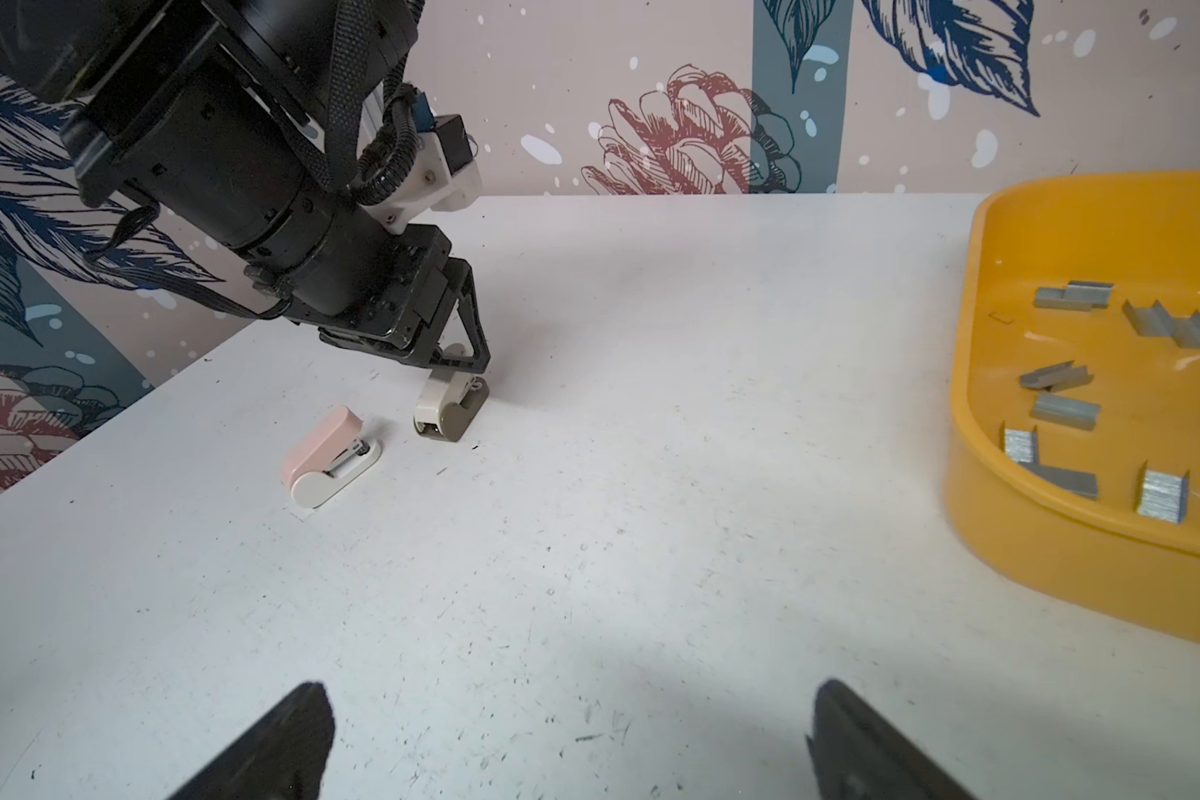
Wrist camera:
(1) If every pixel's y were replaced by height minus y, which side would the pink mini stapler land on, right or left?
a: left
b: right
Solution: a: left
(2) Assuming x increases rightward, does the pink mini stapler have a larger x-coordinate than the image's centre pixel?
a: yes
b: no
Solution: b: no
